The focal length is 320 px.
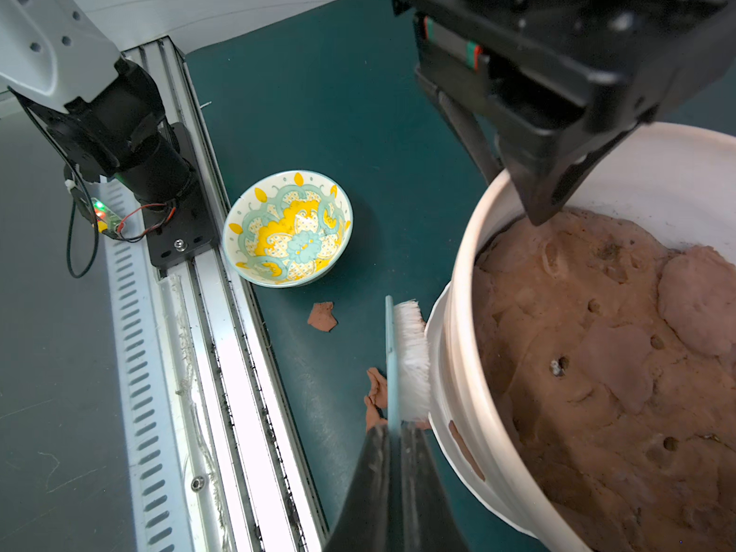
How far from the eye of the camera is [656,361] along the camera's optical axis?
0.169 m

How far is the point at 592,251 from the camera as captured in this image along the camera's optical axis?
0.193 m

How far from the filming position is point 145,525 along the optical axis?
271 millimetres

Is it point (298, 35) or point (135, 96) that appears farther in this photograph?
point (298, 35)

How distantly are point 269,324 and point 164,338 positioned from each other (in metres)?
0.107

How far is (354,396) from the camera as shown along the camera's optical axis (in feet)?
0.972

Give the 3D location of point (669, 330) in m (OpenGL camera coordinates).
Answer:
(0.177, -0.030, -0.176)

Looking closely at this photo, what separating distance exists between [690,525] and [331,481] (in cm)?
22.7

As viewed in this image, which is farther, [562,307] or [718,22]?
[562,307]

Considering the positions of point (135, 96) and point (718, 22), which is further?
point (135, 96)

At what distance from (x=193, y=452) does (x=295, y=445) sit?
0.295 ft

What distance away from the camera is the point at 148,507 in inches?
10.87

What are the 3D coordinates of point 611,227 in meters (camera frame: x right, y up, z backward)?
(0.161, 0.030, -0.200)

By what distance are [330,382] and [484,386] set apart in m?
0.209

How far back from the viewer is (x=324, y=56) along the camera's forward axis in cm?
50.8

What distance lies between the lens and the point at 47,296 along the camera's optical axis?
37.3 cm

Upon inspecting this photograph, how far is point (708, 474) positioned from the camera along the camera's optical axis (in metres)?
0.147

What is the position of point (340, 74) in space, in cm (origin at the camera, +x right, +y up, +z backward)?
(-4.1, 29.2, -48.6)

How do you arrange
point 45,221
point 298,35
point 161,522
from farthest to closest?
point 298,35 > point 45,221 > point 161,522

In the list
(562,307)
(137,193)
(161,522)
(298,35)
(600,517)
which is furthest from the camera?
(298,35)

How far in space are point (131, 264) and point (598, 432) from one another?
1.499ft

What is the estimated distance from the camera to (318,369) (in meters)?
0.310

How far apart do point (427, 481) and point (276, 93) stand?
1.749ft
